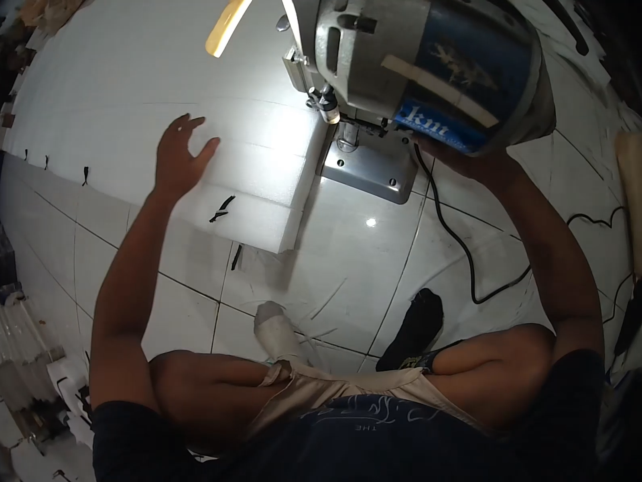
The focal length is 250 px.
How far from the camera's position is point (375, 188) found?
0.52 m

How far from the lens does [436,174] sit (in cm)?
50.8

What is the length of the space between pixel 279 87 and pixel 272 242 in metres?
0.29

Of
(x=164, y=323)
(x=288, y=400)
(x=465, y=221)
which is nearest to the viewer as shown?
(x=288, y=400)

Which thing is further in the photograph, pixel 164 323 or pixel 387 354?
pixel 164 323

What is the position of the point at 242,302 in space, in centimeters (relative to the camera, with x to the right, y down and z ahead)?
(-19.7, 15.7, 58.9)

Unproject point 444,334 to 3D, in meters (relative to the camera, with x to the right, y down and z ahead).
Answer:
(0.316, 0.230, 0.532)

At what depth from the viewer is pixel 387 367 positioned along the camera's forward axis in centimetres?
53.8

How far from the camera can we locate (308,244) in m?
0.55

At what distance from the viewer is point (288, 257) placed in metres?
0.56

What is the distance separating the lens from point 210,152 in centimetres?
35.1

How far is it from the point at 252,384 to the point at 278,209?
283 mm

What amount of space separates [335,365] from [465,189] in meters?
0.54

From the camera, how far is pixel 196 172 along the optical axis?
0.34 metres

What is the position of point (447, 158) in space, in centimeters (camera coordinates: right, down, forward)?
(16.4, -10.5, 27.3)

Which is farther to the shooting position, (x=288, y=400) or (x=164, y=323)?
(x=164, y=323)

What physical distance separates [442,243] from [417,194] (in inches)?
4.91

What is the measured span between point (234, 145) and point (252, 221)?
0.14m

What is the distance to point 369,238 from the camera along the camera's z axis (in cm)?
54.2

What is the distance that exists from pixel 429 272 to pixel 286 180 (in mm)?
373

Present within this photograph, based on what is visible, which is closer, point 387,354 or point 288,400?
point 288,400

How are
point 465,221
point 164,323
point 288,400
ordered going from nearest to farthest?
1. point 288,400
2. point 465,221
3. point 164,323

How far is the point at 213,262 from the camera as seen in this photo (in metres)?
0.58
